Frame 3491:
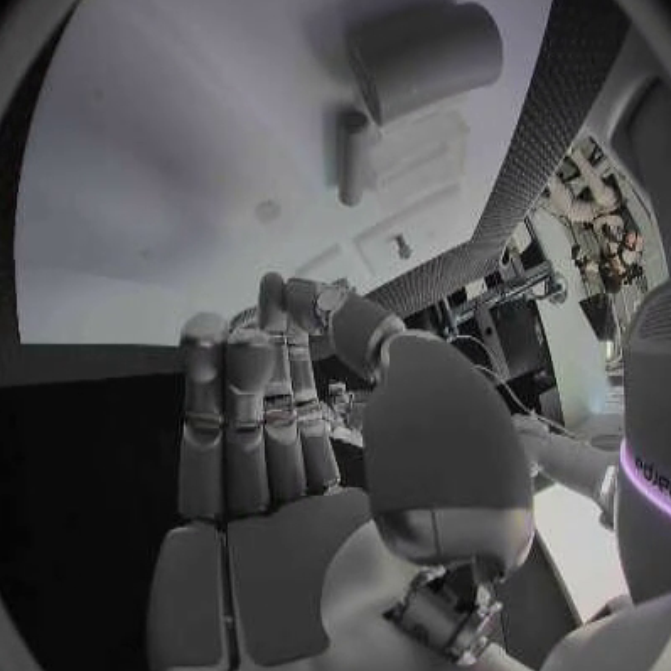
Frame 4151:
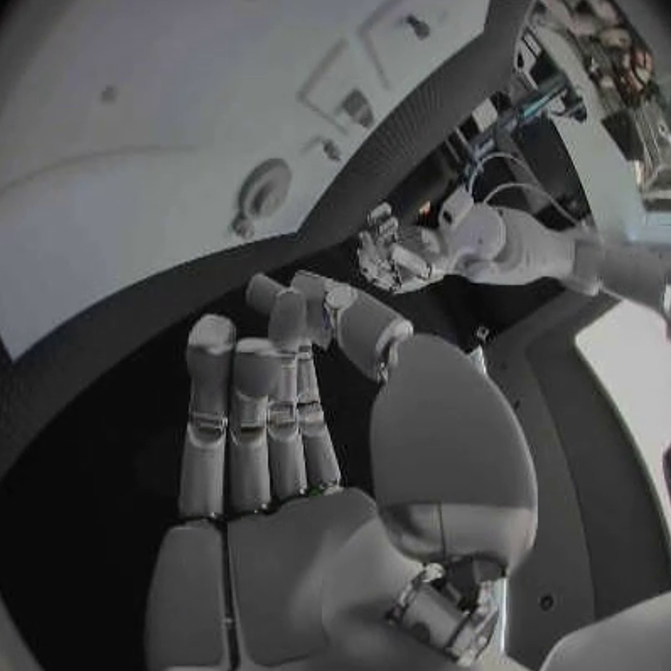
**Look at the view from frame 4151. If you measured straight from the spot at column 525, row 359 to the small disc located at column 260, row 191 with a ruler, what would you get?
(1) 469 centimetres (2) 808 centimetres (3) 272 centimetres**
3

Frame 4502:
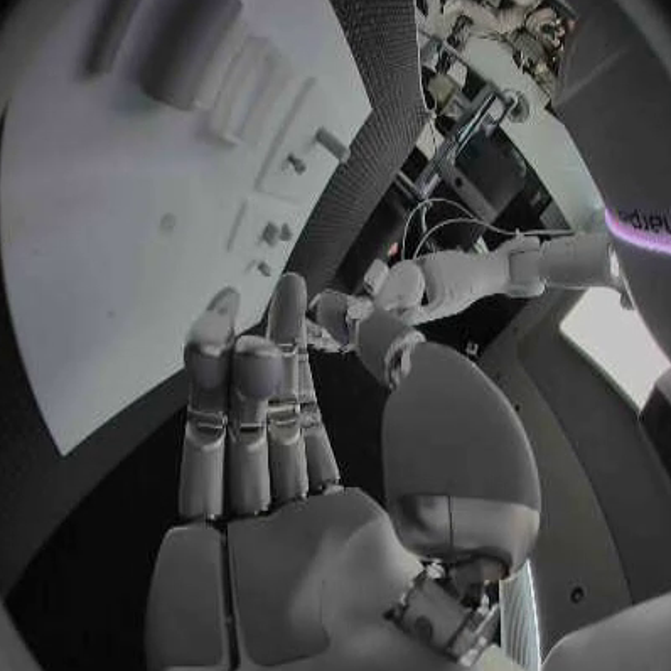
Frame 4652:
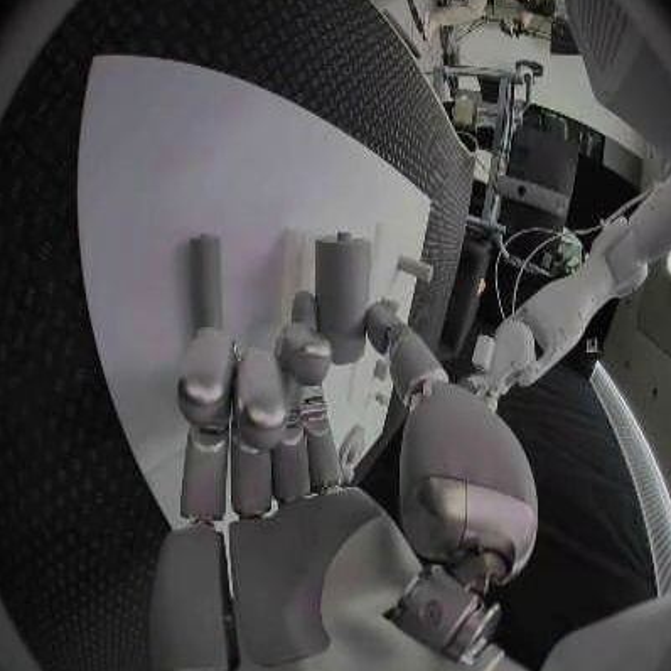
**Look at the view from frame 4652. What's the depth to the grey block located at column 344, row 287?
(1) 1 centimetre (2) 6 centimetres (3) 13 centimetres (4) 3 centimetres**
3

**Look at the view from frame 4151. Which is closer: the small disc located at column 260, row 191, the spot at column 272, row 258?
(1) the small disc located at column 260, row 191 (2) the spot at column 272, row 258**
1

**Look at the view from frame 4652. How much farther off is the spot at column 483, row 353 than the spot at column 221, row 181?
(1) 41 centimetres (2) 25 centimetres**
2

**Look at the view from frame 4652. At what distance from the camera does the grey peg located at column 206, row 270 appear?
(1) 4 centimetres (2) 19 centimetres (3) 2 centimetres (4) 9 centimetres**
4

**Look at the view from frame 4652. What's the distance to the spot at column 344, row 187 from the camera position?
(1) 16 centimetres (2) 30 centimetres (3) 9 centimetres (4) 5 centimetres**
1

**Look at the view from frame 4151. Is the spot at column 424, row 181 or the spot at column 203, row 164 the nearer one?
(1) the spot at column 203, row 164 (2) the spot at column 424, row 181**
1

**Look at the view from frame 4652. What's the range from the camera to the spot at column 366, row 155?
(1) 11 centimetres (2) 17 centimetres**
2

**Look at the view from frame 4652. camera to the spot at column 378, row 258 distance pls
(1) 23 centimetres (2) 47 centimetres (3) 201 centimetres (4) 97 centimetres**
1

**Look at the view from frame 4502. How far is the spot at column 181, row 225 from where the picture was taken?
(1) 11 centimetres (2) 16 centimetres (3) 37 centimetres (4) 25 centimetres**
2

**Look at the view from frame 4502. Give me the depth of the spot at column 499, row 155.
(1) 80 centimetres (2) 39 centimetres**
1

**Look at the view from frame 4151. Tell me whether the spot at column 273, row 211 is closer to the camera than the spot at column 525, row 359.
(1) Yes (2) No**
1

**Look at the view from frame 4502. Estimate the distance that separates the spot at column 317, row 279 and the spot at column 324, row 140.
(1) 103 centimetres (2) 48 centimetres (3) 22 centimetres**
2

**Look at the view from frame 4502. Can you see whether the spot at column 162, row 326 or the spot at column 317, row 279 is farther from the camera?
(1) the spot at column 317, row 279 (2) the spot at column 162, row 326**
1

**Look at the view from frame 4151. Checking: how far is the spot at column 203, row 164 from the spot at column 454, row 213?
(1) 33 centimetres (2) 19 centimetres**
1

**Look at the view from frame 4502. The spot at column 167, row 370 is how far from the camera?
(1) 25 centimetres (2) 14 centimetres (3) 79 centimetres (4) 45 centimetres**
1

